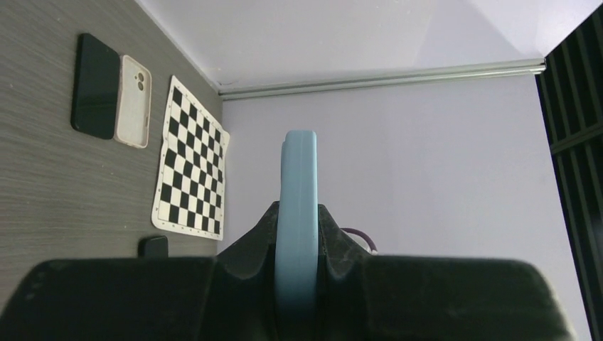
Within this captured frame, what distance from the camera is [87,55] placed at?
0.443 m

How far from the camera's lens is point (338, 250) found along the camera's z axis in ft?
0.282

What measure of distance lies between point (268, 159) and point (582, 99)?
251.1 centimetres

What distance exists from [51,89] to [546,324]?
1.690 ft

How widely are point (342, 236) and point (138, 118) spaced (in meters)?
0.562

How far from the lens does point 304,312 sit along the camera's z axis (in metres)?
0.080

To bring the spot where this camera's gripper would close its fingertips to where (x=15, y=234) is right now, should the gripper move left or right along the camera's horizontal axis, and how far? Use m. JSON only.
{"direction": "left", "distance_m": 0.316}

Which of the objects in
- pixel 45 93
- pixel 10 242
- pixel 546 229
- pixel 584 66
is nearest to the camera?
pixel 10 242

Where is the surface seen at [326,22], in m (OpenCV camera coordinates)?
(0.057, -0.338, 0.693)

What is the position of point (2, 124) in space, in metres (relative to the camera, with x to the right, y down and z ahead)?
(-0.327, -0.051, 0.332)

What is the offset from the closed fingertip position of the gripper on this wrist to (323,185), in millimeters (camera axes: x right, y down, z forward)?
(66, 24, 745)

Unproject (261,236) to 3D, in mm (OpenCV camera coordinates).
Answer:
(-13, 21, 99)

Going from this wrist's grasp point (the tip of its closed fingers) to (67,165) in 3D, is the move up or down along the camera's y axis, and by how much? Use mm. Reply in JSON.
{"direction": "up", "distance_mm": 26}

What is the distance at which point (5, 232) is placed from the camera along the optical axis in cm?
32.9

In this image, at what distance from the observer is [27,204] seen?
0.353m

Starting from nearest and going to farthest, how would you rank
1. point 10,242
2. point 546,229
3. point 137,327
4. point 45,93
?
point 137,327
point 10,242
point 45,93
point 546,229

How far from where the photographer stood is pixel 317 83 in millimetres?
943

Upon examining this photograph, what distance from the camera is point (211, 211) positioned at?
83.9cm

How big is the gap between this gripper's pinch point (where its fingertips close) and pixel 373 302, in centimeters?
11.6

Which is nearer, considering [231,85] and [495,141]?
[495,141]

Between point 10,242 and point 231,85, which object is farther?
point 231,85

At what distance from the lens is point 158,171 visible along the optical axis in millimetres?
611

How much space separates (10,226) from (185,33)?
534 mm

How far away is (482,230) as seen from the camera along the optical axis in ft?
2.633

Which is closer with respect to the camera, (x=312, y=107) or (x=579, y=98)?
(x=312, y=107)

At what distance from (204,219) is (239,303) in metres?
0.786

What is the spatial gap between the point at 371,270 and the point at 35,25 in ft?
1.692
